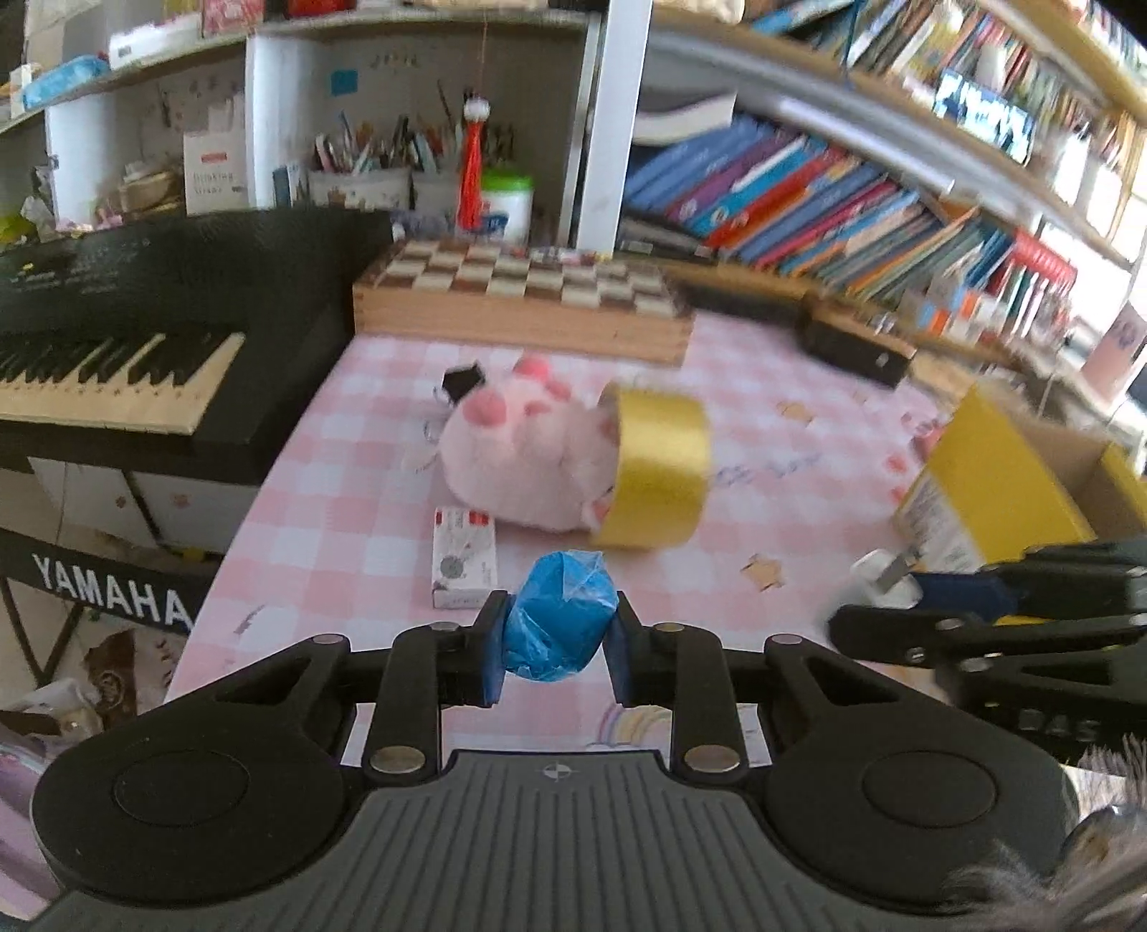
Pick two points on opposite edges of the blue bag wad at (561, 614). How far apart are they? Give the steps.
Real size ≈ 3.4 cm
Opposite edges: (541, 681), (581, 551)
Size in pixels = √((581 - 541)² + (681 - 551)²) = 136 px
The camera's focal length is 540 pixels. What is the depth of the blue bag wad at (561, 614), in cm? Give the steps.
Distance from the camera = focal length × real size / size in pixels = 540 × 3.4 / 136 = 13.5 cm
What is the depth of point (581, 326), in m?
0.43
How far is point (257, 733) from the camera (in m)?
0.06
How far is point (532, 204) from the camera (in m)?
0.58
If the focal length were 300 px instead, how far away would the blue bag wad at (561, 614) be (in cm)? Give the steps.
Distance from the camera = focal length × real size / size in pixels = 300 × 3.4 / 136 = 7.5 cm
